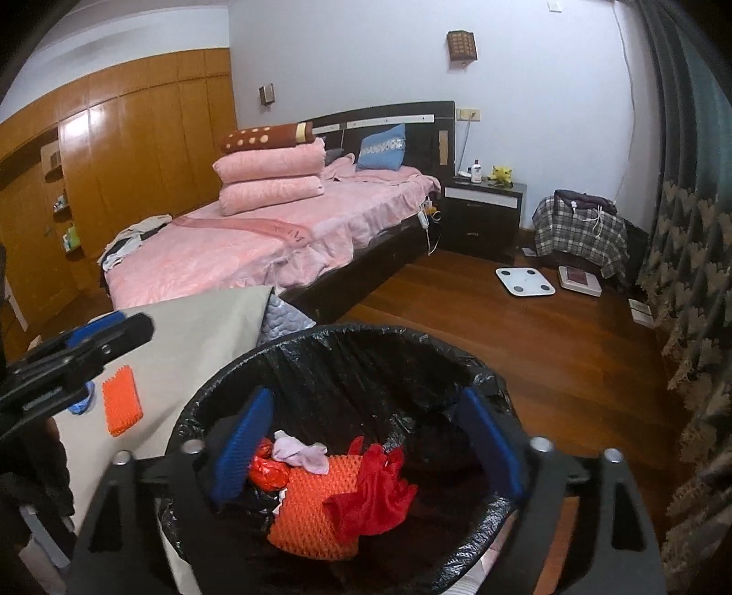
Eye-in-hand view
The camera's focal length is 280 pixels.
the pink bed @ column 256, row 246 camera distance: 0.89 m
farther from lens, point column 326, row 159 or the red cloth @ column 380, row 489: Point column 326, row 159
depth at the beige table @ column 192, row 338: 0.40 m
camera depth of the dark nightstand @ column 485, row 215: 1.48 m
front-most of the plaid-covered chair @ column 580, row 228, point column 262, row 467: Point column 262, row 467
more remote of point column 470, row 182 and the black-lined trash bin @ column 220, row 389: Point column 470, row 182
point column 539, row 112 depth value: 1.19 m
